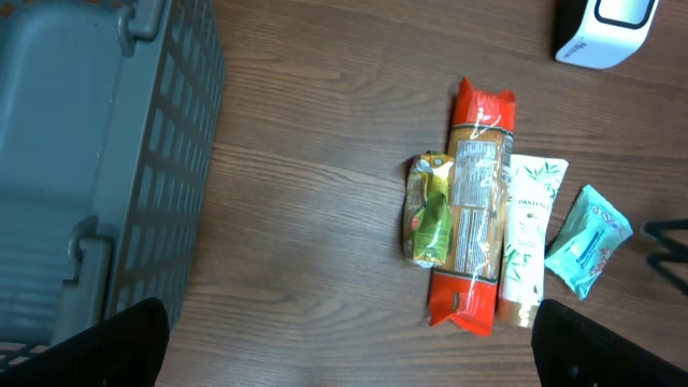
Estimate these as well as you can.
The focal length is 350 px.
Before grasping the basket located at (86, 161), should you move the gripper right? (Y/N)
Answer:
N
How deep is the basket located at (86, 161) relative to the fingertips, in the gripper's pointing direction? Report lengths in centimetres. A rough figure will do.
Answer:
about 30 cm
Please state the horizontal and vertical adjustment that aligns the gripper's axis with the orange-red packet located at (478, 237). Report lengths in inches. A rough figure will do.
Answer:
right: 6 in, then down: 6 in
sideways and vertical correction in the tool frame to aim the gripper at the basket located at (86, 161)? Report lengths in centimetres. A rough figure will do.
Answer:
left: 29 cm, then down: 7 cm
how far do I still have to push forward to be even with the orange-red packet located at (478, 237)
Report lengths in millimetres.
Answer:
about 274 mm
